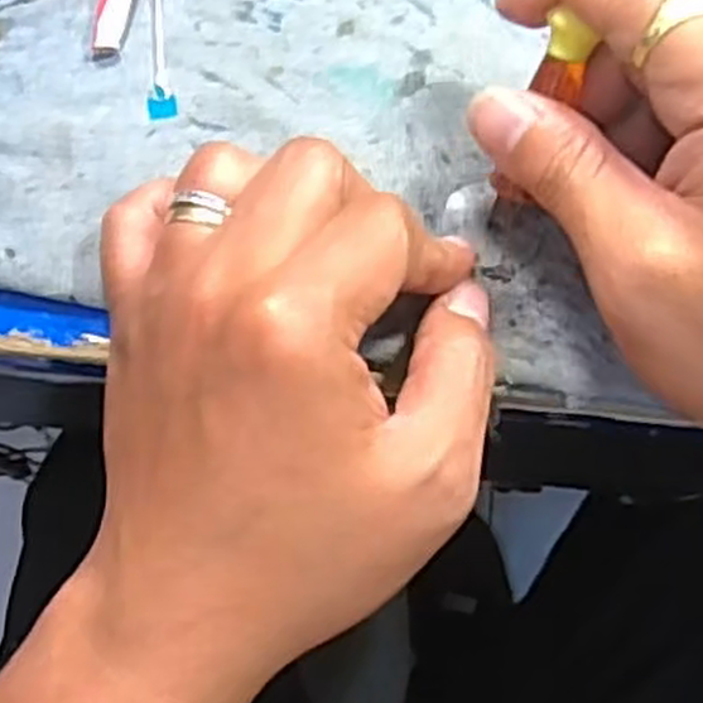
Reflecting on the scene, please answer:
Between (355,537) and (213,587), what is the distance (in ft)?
0.114

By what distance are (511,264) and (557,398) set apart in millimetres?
40

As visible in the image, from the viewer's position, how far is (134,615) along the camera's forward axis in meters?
0.237

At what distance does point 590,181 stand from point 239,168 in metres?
0.090

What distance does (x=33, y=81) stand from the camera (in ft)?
0.961

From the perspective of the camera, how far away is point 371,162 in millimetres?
289

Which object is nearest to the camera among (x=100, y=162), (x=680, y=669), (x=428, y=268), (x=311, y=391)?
(x=311, y=391)

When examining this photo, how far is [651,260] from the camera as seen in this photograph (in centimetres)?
22.6

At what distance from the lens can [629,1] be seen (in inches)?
8.85

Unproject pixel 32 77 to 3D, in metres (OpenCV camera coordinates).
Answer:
(-0.099, -0.085, 0.293)

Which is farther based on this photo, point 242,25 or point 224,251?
point 242,25

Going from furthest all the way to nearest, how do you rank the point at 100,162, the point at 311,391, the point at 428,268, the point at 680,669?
the point at 680,669 > the point at 100,162 > the point at 428,268 > the point at 311,391

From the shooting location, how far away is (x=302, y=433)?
226mm

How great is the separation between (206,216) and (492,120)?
0.079 metres

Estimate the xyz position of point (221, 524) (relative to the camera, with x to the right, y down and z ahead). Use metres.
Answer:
(-0.030, 0.040, 0.232)

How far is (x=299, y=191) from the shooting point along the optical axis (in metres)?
0.248

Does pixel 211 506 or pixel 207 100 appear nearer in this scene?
pixel 211 506

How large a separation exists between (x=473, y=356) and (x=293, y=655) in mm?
85

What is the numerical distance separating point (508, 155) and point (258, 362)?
87mm

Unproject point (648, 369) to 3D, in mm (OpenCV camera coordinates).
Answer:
(69, 4, 239)

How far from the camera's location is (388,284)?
0.242 metres

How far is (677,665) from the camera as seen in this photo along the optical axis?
495mm

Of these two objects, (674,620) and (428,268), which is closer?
(428,268)
